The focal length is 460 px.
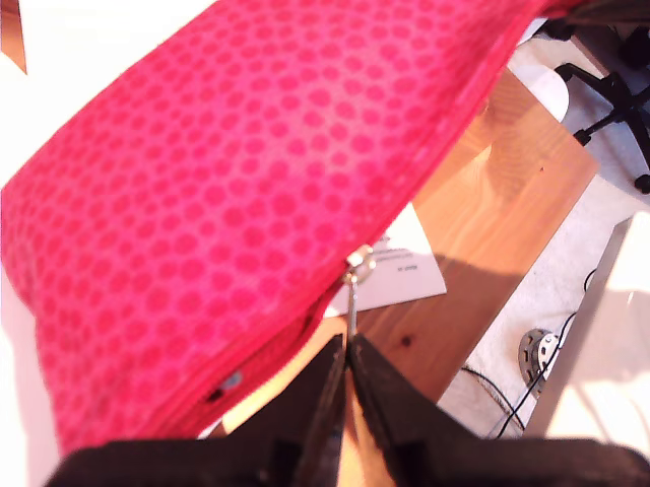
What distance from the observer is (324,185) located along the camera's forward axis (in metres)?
0.128

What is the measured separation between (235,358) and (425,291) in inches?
7.47

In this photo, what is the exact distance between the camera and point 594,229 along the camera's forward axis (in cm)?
210.8

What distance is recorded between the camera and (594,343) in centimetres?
31.7

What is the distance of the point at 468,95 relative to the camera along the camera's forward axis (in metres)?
0.127

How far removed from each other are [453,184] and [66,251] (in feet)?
0.905

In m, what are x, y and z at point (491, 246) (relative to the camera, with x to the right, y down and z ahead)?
(0.116, -0.002, 0.337)

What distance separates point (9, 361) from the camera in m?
0.180

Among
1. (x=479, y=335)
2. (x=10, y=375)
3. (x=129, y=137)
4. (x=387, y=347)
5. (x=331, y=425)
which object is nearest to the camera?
(x=331, y=425)

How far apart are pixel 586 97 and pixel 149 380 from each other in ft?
10.333

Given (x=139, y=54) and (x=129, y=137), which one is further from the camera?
(x=139, y=54)

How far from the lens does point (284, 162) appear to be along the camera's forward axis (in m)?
0.133

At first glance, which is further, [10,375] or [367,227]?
[10,375]

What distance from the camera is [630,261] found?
1.237 feet

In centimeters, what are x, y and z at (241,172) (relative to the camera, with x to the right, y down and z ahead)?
(-2.7, -2.2, 13.5)

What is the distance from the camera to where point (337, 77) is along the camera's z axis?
140 millimetres

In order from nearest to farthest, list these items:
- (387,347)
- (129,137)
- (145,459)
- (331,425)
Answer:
(145,459) < (331,425) < (129,137) < (387,347)

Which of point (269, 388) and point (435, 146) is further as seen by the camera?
point (269, 388)

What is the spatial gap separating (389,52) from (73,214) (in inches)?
4.41

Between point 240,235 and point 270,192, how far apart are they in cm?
1.5

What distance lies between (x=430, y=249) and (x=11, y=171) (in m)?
0.237

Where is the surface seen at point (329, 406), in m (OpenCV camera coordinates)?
(-0.001, 0.033, 0.096)

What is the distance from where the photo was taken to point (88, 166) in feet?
0.513
